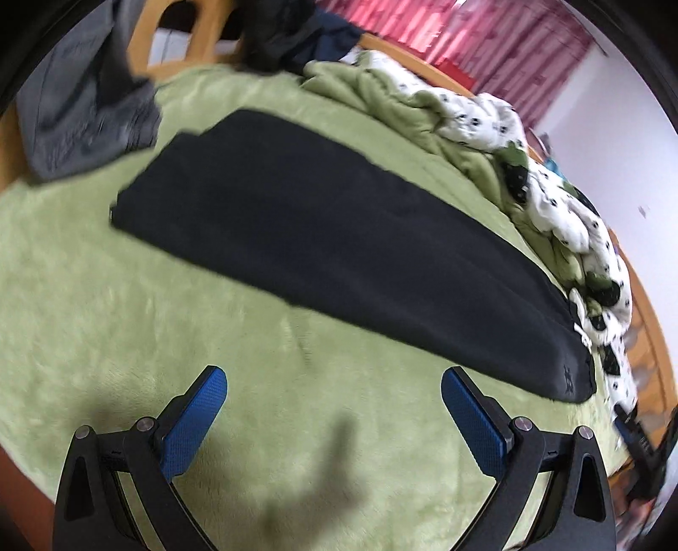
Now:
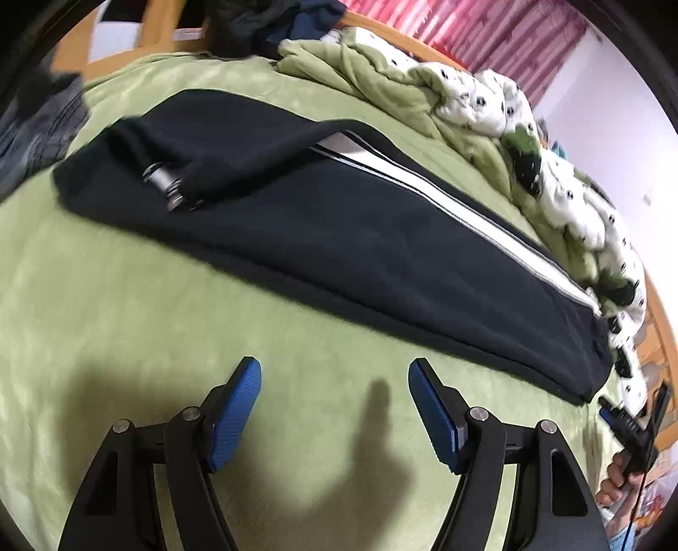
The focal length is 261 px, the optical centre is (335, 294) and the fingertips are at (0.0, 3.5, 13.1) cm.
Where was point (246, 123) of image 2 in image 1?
[288, 148]
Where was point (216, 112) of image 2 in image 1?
[265, 134]
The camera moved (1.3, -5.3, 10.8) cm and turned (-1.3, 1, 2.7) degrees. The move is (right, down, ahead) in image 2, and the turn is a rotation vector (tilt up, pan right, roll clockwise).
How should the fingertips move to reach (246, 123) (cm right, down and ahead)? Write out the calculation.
In image 1: (288, 148)
Lens distortion: too large to triangulate
Depth ≈ 20.5 cm
Right of the camera ≈ -8.8 cm
Down from the camera ≈ -16.8 cm
From the fingertips = (right, down, depth) − fingertips = (-8.8, -16.8, 20.5) − (0.0, 3.5, 13.1) = (-8.8, -20.3, 7.4) cm
Would the fingertips close on that exact spot? no
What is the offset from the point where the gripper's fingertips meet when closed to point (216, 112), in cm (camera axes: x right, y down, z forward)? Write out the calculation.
In image 1: (265, 134)
Lens distortion: too large to triangulate
Depth ≈ 20.0 cm
Right of the camera ≈ -12.4 cm
Down from the camera ≈ -18.8 cm
From the fingertips = (right, down, depth) − fingertips = (-12.4, -18.8, 20.0) − (0.0, 3.5, 13.1) = (-12.4, -22.3, 6.9) cm
Would the fingertips close on that exact spot? no
